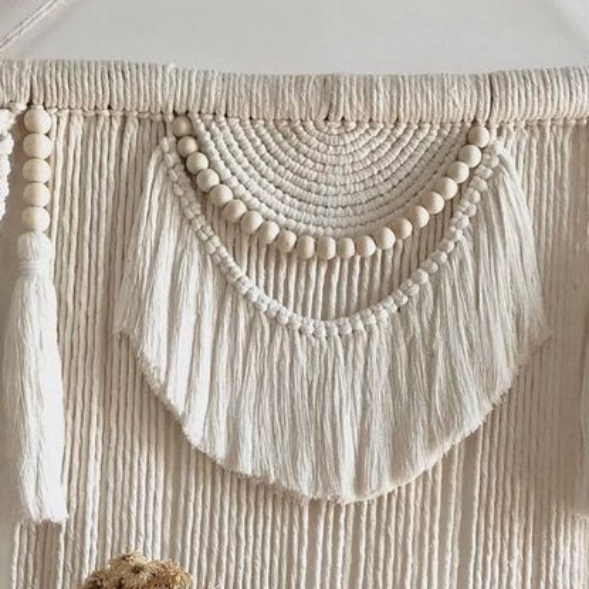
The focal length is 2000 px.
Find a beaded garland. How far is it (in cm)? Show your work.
Location: (322, 240)
Edge pixels: (209, 202), (491, 171)
Apparent size = sqrt((491 - 209)**2 + (202 - 171)**2) = 284 px
Actual size ~ 19.9 cm
Depth = focal length * actual size / apparent size = 2000 * 19.9 / 284 = 140.1 cm
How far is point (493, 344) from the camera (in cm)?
140.3
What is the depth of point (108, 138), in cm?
142.2
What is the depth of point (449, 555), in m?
1.424
